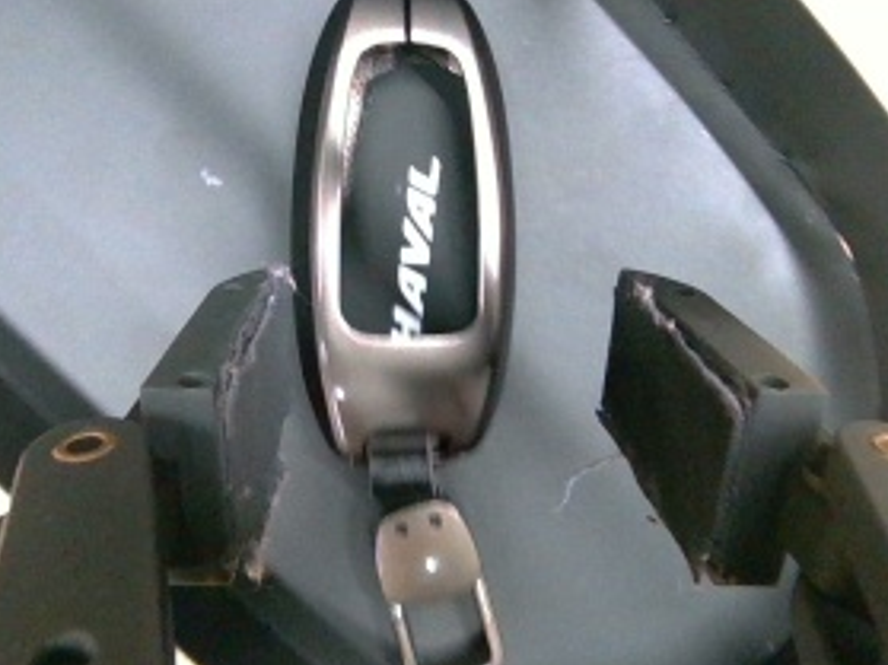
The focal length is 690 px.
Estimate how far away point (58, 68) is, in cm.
13.4
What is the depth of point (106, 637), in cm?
4.6
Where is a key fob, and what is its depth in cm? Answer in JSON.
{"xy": [402, 195], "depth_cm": 13.1}
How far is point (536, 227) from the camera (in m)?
0.148
